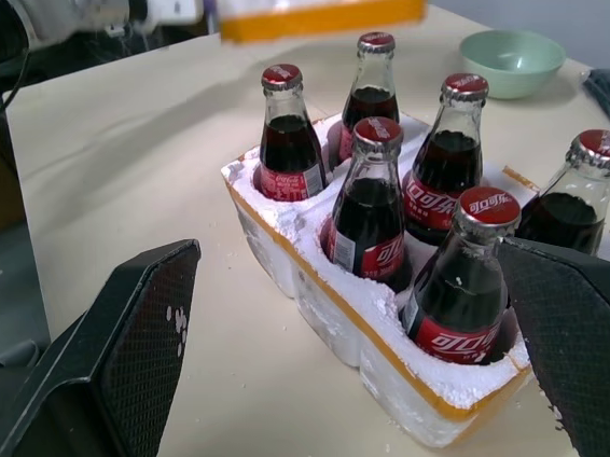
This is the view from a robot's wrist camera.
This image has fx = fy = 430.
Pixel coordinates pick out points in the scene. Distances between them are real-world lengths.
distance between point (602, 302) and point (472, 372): 17 cm
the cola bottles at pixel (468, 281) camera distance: 20 cm
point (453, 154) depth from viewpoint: 28 cm
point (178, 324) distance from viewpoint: 8 cm
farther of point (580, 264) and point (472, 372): Point (472, 372)
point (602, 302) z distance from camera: 7 cm
